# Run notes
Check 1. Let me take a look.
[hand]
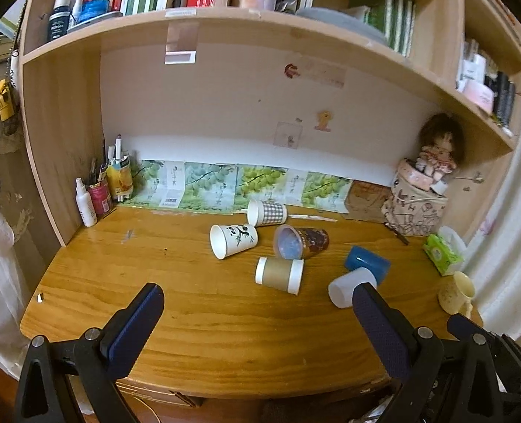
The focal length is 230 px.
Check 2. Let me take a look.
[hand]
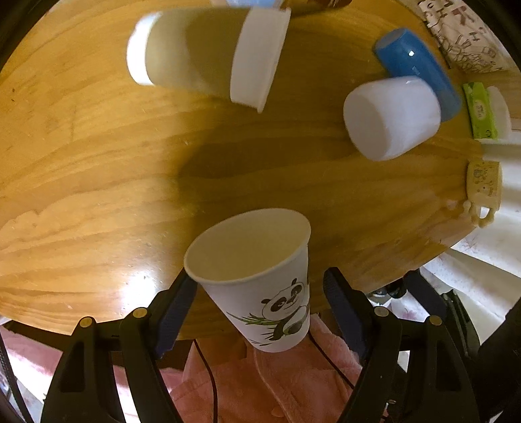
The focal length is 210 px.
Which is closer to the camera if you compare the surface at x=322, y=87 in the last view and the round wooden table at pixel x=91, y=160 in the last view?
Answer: round wooden table at pixel x=91, y=160 in the last view
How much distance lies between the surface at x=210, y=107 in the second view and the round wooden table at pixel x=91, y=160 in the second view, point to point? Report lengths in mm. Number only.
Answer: 102
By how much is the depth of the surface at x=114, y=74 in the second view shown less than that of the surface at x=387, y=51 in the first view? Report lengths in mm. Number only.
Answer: 115
